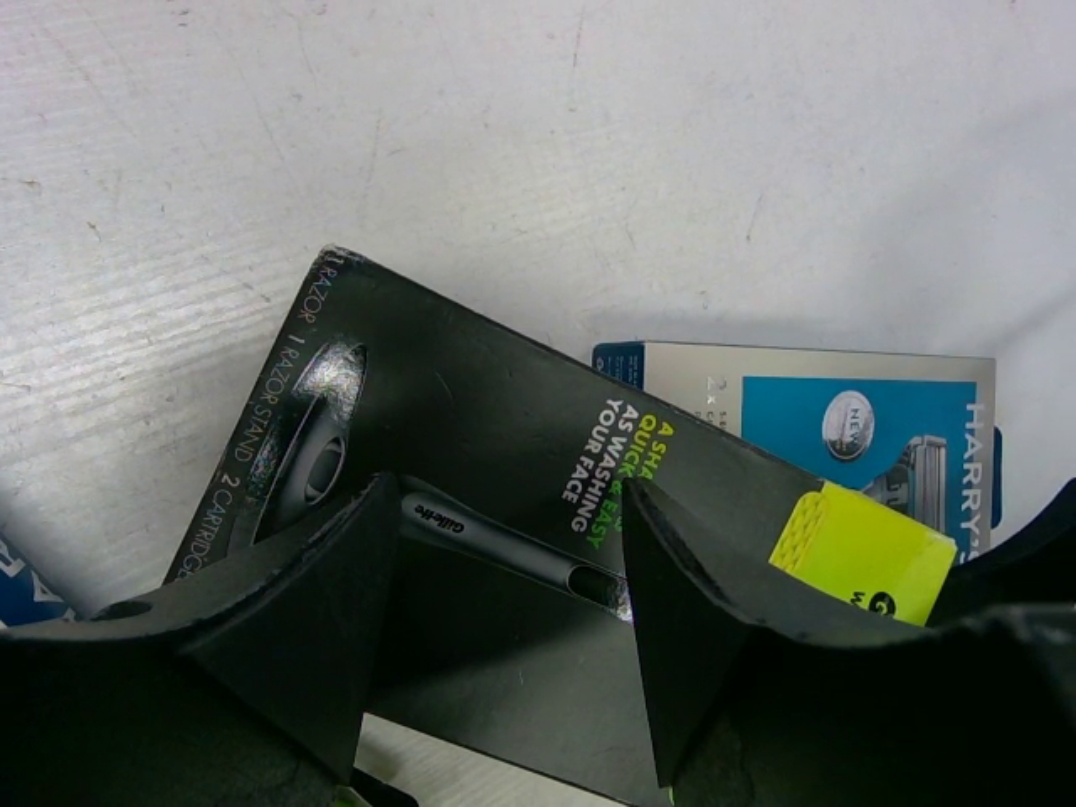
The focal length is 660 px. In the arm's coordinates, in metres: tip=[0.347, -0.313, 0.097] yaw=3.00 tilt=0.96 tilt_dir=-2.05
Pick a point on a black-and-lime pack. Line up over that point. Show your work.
Black-and-lime pack: pixel (510, 444)
Where the gripper would land: (502, 484)
Error right in the picture ≈ 0.002 m
Error up in the picture ≈ 0.009 m
Picture right, in the arm's axes = (cos(yaw), sin(yaw)) = (cos(3.00), sin(3.00)) = (-0.990, 0.141)
Picture up, in the arm's axes = (-sin(yaw), cos(yaw)) = (-0.141, -0.990)
Move = error right × picture right + error up × picture up = 0.002 × (-0.990, 0.141) + 0.009 × (-0.141, -0.990) = (-0.003, -0.009) m
Target = tip + move = (0.347, -0.313) + (-0.003, -0.009) = (0.344, -0.322) m
Distance to move = √((-0.003)² + (-0.009)²) = 0.009 m
Lined up already (within 0.02 m)? 0.009 < 0.02, so yes
